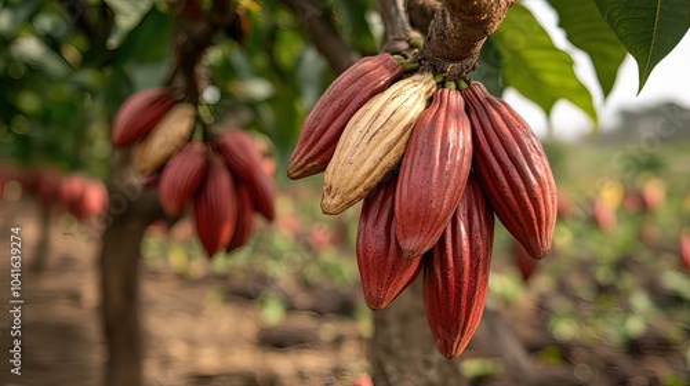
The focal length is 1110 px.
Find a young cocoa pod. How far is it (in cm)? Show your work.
Position in the image: (460, 273)
Edge pixels: (445, 356), (474, 175)
Apparent size = √((474 - 445)² + (356 - 175)²) = 183 px
True size ≈ 18.9 cm
Depth = focal length × true size / apparent size = 1110 × 18.9 / 183 = 114.6 cm
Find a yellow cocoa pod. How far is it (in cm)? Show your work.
Position in the image: (374, 142)
Edge pixels: (323, 211), (424, 73)
Apparent size = √((424 - 323)² + (211 - 73)²) = 171 px
True size ≈ 17.6 cm
Depth = focal length × true size / apparent size = 1110 × 17.6 / 171 = 114.2 cm
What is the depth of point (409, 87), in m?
1.161
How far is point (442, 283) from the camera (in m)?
1.140
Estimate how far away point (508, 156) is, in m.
1.141
